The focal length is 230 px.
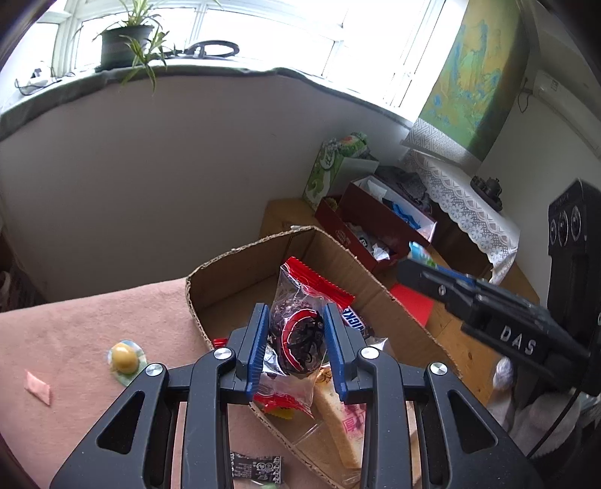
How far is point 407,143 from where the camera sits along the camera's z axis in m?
0.870

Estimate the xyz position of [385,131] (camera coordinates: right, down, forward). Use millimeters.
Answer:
(374, -494, 818)

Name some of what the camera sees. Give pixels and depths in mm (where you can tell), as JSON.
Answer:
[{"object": "clear red-edged snack packet", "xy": [301, 324]}, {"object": "cardboard box", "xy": [240, 278], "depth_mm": 238}]

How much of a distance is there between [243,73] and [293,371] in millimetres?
600

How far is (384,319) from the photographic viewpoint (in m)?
0.239

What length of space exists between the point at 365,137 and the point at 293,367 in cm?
77.4

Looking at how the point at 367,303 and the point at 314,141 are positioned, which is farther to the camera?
the point at 314,141

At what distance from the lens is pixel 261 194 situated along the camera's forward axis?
2.560 feet

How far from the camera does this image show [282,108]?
56.8 centimetres

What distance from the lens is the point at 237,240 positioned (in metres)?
0.891

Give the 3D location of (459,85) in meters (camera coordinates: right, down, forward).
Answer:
(0.795, -0.804, 0.689)

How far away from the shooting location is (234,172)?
65.6 cm

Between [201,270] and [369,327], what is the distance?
19.2 centimetres

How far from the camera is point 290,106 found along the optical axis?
0.571m

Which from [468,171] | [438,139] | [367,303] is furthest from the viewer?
[468,171]

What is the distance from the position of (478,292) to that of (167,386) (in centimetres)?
14.6

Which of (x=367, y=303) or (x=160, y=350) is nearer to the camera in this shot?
(x=160, y=350)

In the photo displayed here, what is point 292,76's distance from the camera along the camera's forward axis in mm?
499
